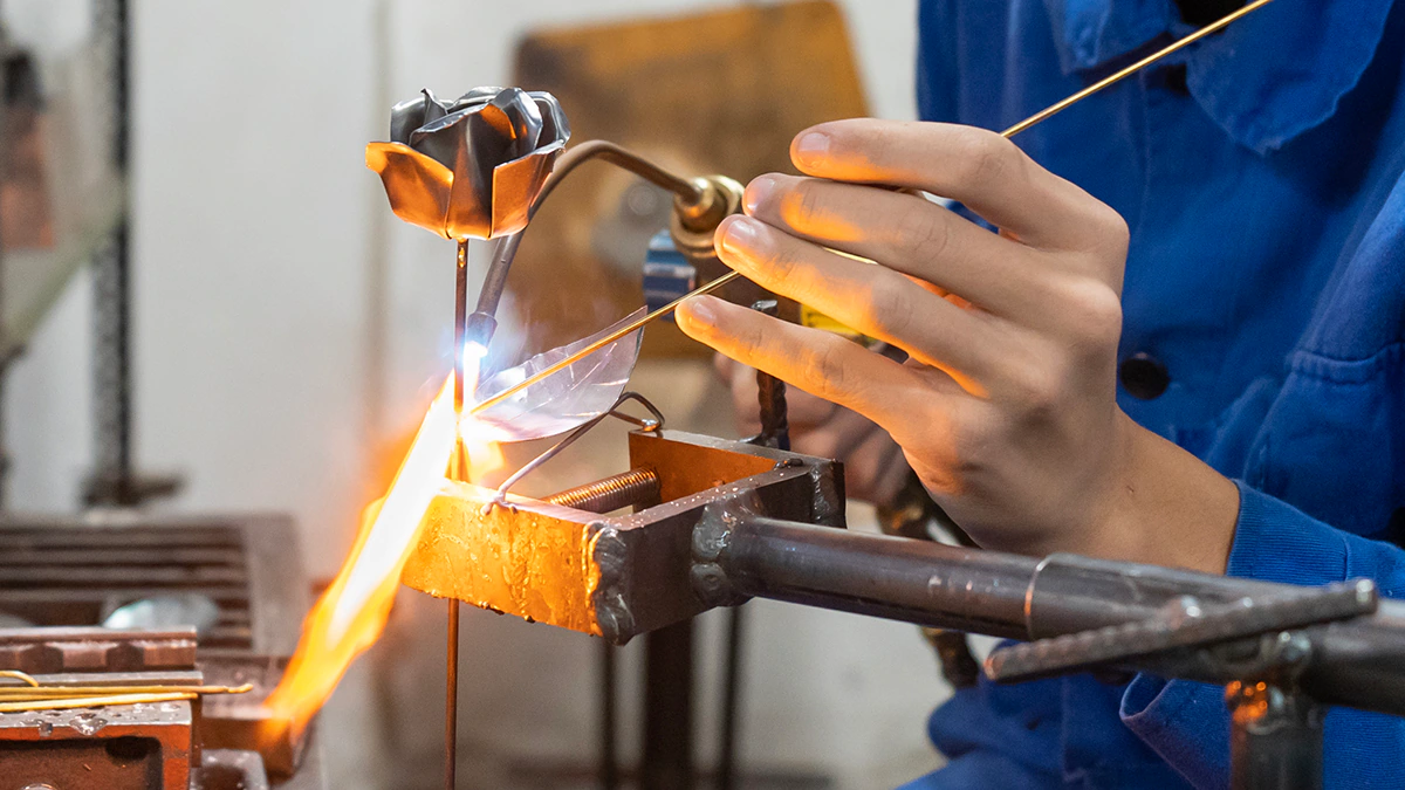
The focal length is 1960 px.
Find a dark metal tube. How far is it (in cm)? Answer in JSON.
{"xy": [879, 577], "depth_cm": 55.0}
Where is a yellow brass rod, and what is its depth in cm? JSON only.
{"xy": [604, 342], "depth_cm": 65.5}
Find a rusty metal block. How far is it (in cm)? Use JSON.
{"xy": [609, 550], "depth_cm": 56.5}
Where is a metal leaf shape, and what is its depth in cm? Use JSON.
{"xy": [561, 389], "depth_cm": 65.7}
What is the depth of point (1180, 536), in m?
0.680
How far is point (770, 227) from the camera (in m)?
0.625
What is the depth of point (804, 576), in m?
0.567
